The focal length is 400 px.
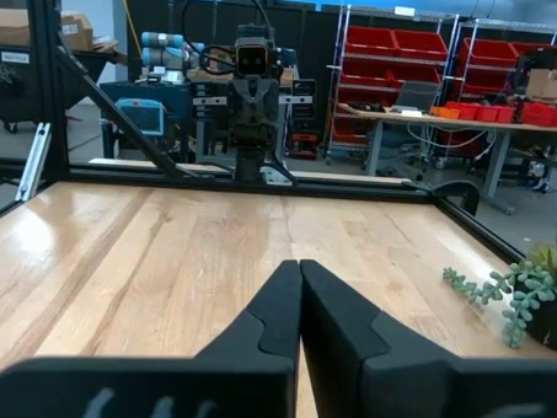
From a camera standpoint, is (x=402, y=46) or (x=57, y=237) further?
(x=402, y=46)

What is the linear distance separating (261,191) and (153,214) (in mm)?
212

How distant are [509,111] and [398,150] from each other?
110.8cm

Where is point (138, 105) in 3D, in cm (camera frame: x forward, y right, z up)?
(259.3, -93.8, 69.4)

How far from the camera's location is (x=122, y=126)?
67.1 centimetres

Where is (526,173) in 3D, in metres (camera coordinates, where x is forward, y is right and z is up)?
(3.903, 2.375, 0.336)

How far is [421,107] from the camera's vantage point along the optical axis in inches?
150.17

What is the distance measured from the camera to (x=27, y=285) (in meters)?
0.389

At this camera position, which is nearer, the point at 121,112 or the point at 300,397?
the point at 300,397

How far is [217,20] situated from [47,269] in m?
3.765

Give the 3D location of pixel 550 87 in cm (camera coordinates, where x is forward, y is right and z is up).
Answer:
(324.7, 216.1, 96.6)

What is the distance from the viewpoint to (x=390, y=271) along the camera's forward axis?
1.631 ft

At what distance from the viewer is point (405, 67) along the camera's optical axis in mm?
4163

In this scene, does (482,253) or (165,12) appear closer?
(482,253)

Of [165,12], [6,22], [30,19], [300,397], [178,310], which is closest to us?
[300,397]

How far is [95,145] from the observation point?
3.151 metres

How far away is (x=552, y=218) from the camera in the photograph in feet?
10.584

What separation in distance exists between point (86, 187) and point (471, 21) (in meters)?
4.627

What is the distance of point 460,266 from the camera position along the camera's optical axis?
530mm

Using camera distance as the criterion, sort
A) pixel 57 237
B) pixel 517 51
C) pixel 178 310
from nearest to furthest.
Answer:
pixel 178 310, pixel 57 237, pixel 517 51

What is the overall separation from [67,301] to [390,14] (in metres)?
4.540

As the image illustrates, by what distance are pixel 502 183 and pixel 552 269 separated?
410.6 centimetres

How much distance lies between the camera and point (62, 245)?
0.478 metres
